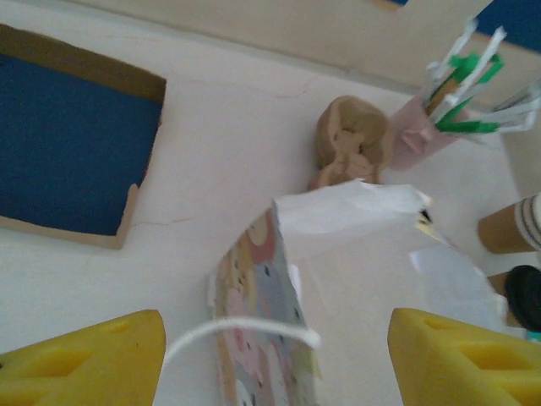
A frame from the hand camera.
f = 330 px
* **estimated depth of the white paper bag at (363, 271):** 0.479 meters
* **estimated depth of the surface at (167, 331):** 0.369 meters
* **estimated depth of the surface at (489, 361):** 0.071 meters
